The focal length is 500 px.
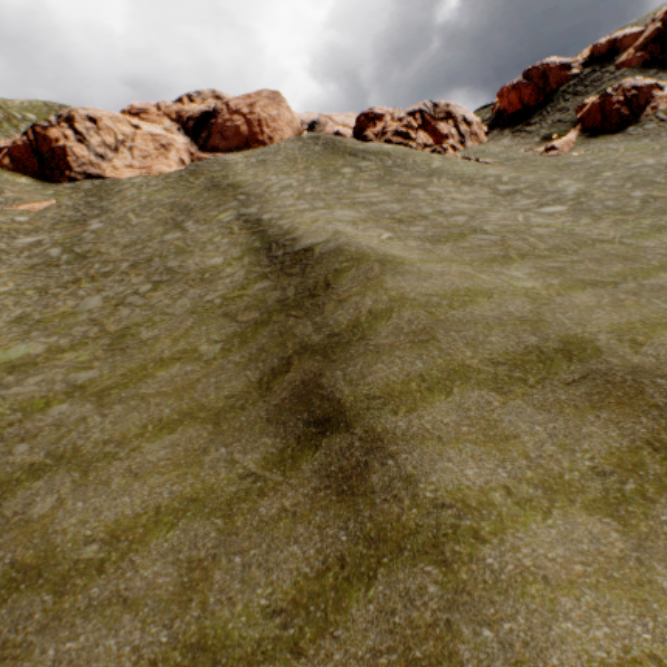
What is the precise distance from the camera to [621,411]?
31.0ft

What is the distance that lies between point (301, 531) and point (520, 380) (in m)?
5.60

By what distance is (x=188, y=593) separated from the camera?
8369mm

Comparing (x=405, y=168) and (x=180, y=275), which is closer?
(x=180, y=275)

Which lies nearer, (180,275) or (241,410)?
(241,410)

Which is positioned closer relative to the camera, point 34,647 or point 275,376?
point 34,647

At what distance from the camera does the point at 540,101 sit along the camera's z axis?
4589 centimetres

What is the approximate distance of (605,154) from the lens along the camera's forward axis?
3106 cm

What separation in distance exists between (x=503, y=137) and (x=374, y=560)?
45.7 metres

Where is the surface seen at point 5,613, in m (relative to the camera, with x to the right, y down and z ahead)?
(-5.57, 4.82, 9.16)

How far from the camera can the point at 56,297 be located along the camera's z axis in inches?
875

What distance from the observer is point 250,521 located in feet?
30.2

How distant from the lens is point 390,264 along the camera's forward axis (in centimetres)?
1579

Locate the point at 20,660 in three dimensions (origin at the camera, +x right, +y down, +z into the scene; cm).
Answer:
(-481, 510, 827)

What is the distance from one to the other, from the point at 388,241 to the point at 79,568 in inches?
560

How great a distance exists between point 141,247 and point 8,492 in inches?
623

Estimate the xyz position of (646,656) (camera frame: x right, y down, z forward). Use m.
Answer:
(3.70, 3.83, 5.42)

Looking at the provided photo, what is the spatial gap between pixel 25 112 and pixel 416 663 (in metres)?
71.0

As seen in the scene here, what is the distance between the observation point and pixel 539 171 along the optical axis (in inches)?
1217

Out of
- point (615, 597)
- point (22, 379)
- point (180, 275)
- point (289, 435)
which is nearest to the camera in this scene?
point (615, 597)

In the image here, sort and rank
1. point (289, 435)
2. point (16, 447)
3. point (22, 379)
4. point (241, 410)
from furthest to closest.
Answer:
point (22, 379) → point (16, 447) → point (241, 410) → point (289, 435)

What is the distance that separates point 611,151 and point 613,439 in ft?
96.9

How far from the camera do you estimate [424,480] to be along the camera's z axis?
8.36 meters
